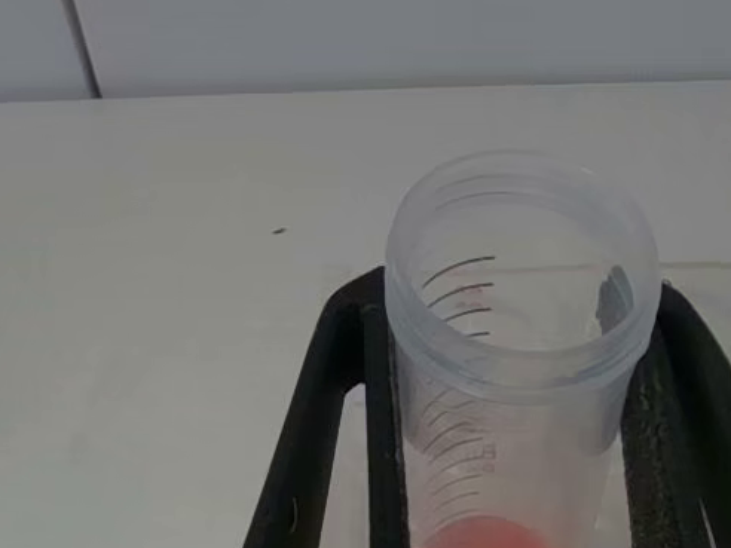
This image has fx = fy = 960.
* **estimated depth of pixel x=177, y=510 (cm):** 23.7
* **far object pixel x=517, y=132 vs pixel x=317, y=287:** pixel x=517, y=132
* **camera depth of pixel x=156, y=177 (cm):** 33.5
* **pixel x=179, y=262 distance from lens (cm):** 30.3
